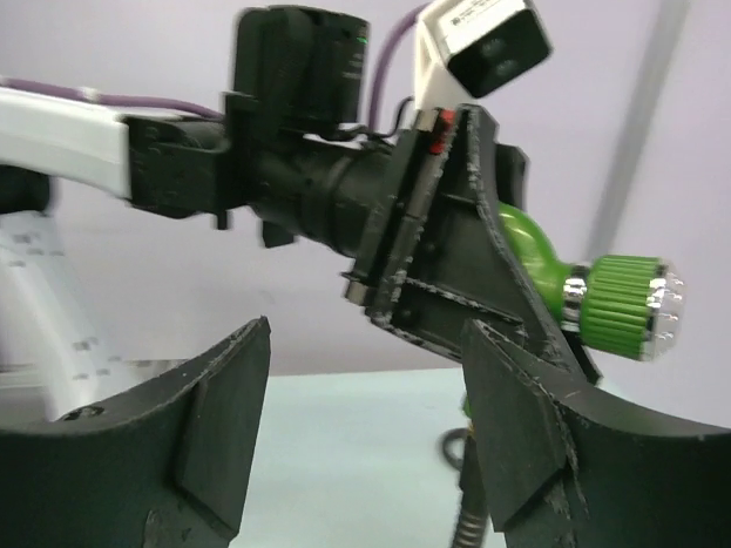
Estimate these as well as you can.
Q: For this image, is the camera closer to pixel <570, 275> or not, when compared with pixel <487, 432>?
A: No
Q: For this image, is the camera closer to pixel <705, 191> or not, when compared with pixel <209, 430>?
A: No
Q: For this image, is the camera closer to pixel <105, 347> or not, when compared with pixel <28, 18>?
A: Yes
Q: Give me the range from the camera to pixel <702, 223>.
A: Approx. 67.2 centimetres
Q: Report the point-to-point distance between pixel <702, 223> and pixel <209, 430>.
A: Approx. 79.4 centimetres
